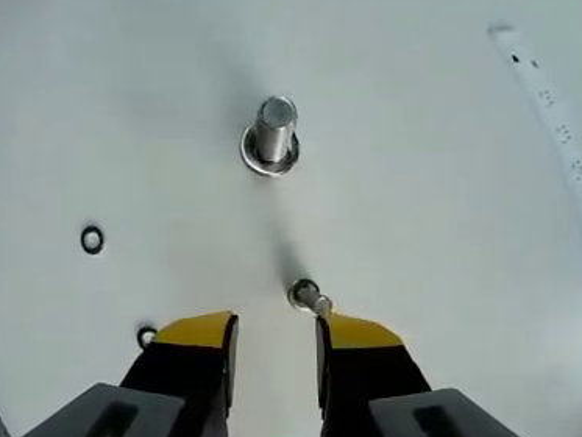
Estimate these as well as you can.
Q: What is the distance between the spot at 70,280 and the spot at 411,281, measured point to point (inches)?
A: 9.2 inches
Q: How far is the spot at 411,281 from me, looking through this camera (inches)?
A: 8.6 inches
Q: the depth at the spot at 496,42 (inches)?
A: 10.4 inches
